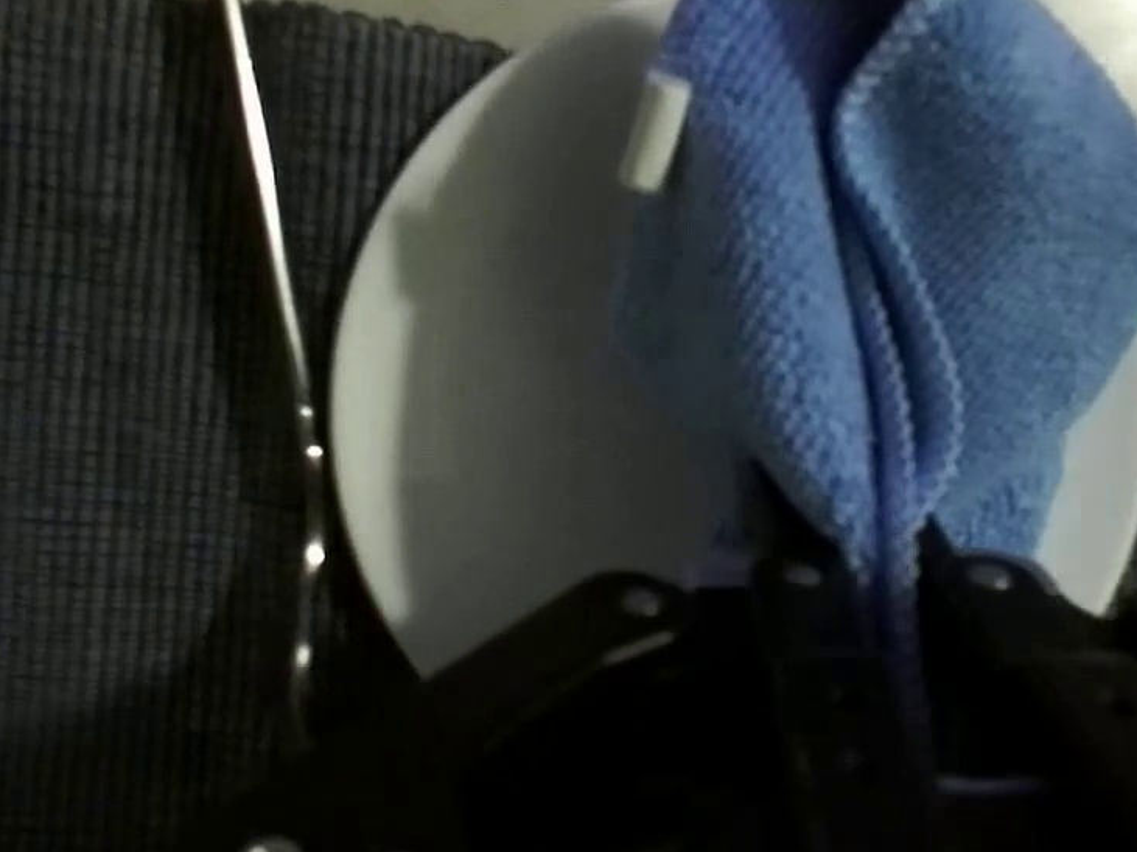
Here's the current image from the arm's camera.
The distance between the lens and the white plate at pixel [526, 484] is 185 mm.
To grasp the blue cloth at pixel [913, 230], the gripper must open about 70 mm.
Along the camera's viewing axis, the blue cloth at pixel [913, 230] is 142 mm out.
